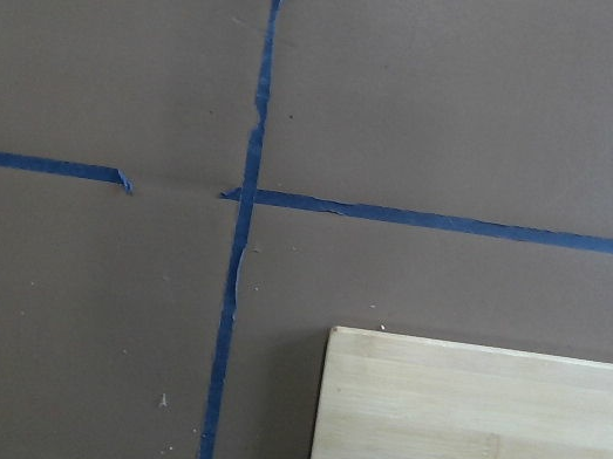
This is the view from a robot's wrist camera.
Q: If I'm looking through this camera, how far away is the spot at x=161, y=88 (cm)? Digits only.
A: 38.1
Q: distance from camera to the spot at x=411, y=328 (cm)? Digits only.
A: 37.4
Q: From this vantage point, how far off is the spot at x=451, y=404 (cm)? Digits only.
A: 35.6
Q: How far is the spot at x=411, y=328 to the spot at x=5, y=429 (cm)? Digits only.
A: 28.8
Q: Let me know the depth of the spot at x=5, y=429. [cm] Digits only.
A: 38.2
